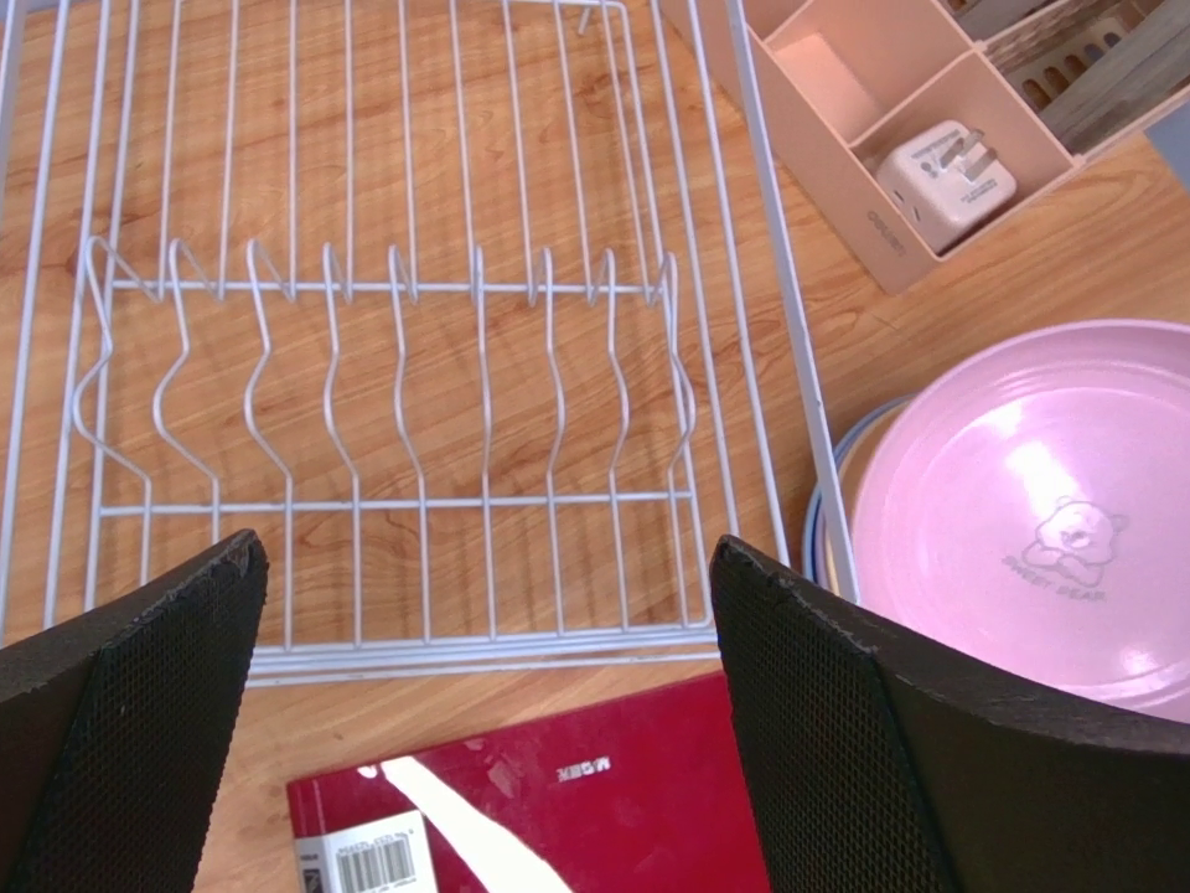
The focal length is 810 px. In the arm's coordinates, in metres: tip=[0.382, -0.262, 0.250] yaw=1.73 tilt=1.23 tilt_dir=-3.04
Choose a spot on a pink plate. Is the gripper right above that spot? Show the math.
Pink plate: pixel (1065, 516)
Spot straight below the gripper: (407, 669)
Offset right in the picture ≈ 0.299 m
Offset up in the picture ≈ 0.070 m
Picture right, in the arm's axes = (cos(yaw), sin(yaw)) = (cos(1.73), sin(1.73)) = (-0.159, 0.987)
Picture up, in the arm's axes = (-sin(yaw), cos(yaw)) = (-0.987, -0.159)
Move = offset right * picture right + offset up * picture up = 0.299 * (-0.159, 0.987) + 0.070 * (-0.987, -0.159) = (-0.117, 0.284) m
Target = tip + move = (0.382, -0.262) + (-0.117, 0.284) = (0.265, 0.022) m
Distance to move = sqrt((-0.117)^2 + 0.284^2) = 0.307 m
Lined up (within 0.02 m)? 0.307 >= 0.02, so no
